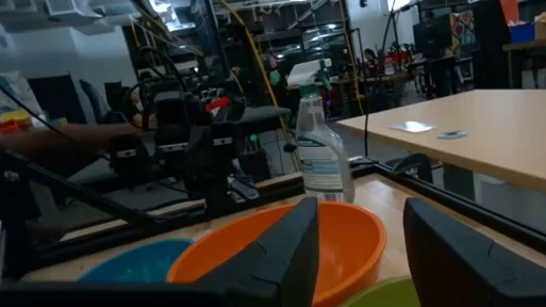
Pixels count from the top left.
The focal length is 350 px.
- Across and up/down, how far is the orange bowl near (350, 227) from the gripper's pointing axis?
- Right: 0.019 m, down: 0.176 m.
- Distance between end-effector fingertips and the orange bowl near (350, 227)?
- 0.319 m.
